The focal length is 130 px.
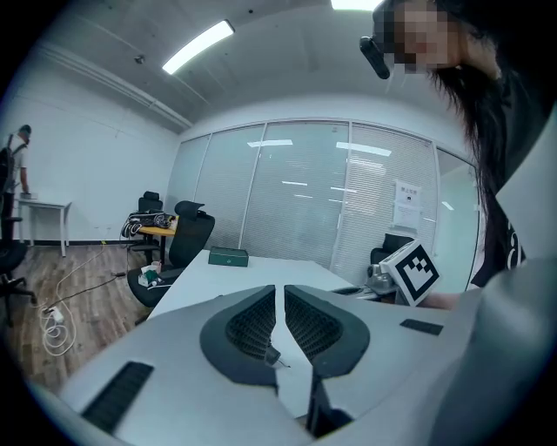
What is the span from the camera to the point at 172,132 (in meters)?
2.024

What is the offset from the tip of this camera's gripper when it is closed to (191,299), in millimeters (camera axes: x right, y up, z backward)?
(-314, -216, -260)

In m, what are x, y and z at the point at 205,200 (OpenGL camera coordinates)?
(-1.084, 0.317, -1.795)

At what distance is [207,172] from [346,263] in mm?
2233

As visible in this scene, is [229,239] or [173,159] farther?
[173,159]

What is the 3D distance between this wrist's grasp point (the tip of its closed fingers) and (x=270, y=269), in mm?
754

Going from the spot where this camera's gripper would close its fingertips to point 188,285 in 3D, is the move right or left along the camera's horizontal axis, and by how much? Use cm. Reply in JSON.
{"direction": "left", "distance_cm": 37.5}

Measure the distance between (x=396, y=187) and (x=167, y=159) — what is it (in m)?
3.784

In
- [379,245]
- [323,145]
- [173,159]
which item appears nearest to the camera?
[379,245]

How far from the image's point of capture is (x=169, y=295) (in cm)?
34.1

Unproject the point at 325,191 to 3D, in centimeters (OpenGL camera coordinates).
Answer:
(47.2, 31.6, -128.2)

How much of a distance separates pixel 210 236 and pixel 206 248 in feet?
0.639

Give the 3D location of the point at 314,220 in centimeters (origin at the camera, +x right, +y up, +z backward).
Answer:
(36.3, 1.3, -130.2)

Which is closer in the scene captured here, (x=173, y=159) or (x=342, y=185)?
(x=342, y=185)

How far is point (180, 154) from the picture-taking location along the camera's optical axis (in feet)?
7.052

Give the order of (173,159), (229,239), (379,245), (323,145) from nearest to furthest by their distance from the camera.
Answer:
(379,245), (323,145), (229,239), (173,159)

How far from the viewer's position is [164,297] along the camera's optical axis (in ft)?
1.067

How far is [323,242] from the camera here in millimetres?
1264

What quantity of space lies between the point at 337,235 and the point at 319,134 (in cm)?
115.2

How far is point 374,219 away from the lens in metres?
1.110

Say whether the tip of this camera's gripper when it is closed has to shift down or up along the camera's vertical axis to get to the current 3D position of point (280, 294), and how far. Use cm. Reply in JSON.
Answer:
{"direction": "down", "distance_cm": 27.1}

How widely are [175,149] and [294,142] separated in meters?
2.621

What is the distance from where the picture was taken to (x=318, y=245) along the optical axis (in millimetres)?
1276

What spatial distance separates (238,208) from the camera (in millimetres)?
1592

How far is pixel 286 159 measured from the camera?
1.428 m

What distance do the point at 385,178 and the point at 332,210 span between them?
660 millimetres

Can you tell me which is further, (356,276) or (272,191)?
(272,191)
